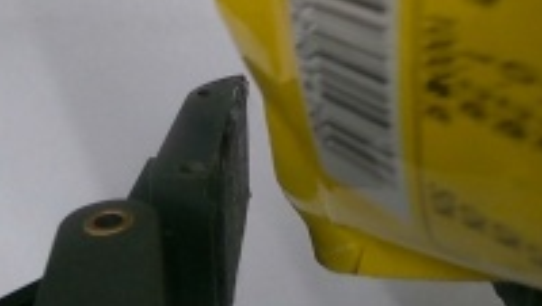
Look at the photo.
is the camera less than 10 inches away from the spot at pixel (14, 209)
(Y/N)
Y.
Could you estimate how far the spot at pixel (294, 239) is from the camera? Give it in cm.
16.0
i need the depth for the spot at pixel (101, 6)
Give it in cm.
21.4
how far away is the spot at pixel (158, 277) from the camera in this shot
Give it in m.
0.066
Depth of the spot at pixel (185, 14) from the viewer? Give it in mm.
206
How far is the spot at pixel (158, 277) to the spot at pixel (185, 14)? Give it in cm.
15.4
